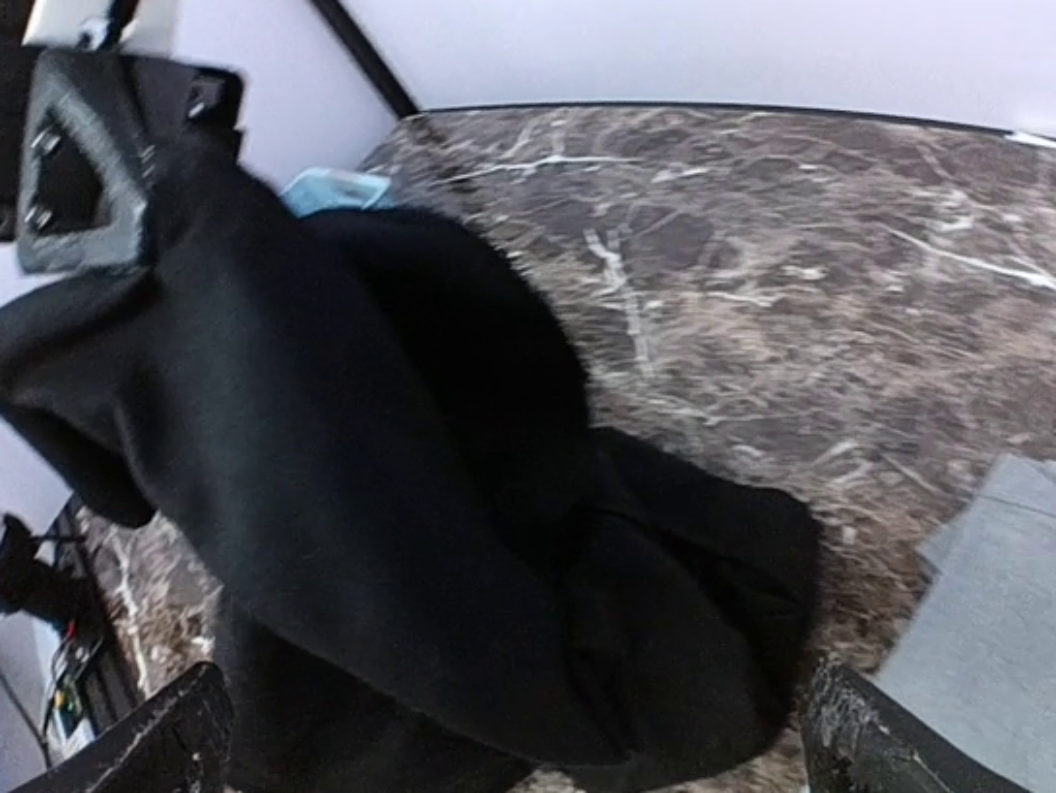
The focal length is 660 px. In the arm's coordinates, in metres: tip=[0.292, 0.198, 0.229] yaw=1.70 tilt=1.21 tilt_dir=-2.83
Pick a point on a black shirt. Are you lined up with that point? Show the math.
Black shirt: pixel (400, 526)
Spot straight below the gripper: (742, 787)
Error right in the image ≈ -0.035 m
Error up in the image ≈ 0.047 m
Image right, in the arm's axes = (cos(yaw), sin(yaw)) = (cos(1.70), sin(1.70)) = (-0.129, 0.992)
Image up, in the arm's axes = (-sin(yaw), cos(yaw)) = (-0.992, -0.129)
Move = error right × image right + error up × image up = -0.035 × (-0.129, 0.992) + 0.047 × (-0.992, -0.129) = (-0.042, -0.041) m
Goal = tip + move = (0.292, 0.198) + (-0.042, -0.041) = (0.250, 0.157) m
Length of the move = √((-0.042)² + (-0.041)²) = 0.059 m
Lined up (within 0.02 m)? 0.059 ≥ 0.02, so no
